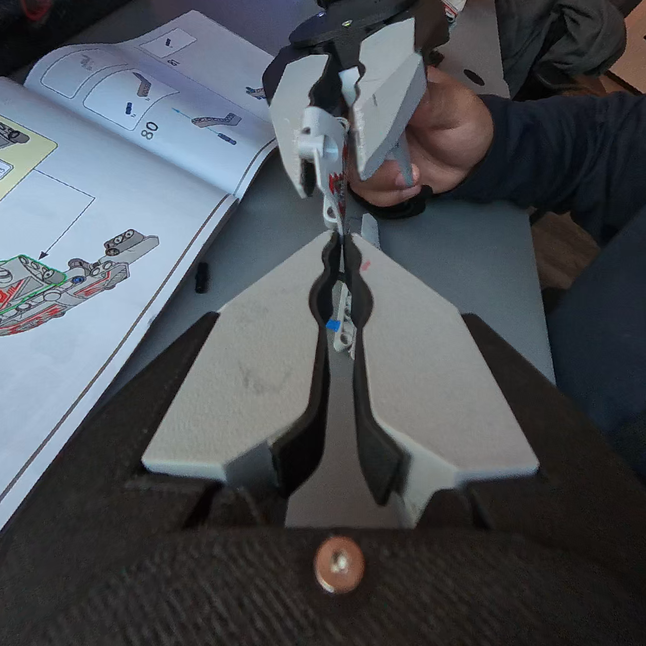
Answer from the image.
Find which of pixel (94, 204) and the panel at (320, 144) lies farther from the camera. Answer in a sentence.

Of pixel (94, 204) and the panel at (320, 144), the more remote from the camera is pixel (94, 204).

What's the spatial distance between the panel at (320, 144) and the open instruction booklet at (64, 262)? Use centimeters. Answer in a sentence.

The estimated distance from the open instruction booklet at (64, 262) to the panel at (320, 144) is 12.1 cm.

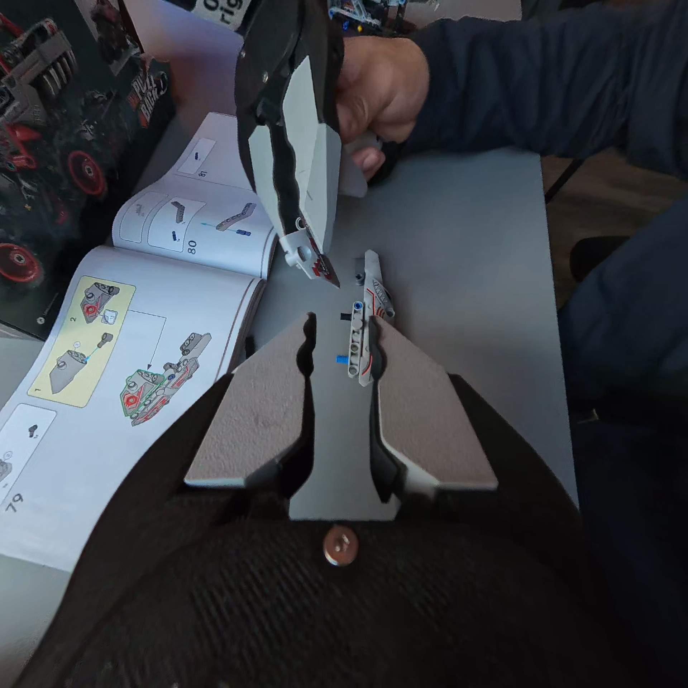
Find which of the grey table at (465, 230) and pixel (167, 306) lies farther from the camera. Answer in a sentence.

Of the grey table at (465, 230) and pixel (167, 306), the more remote from the camera is the grey table at (465, 230).

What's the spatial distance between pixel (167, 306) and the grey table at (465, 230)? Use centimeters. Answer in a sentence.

The estimated distance from the grey table at (465, 230) to pixel (167, 306) is 25.2 cm.

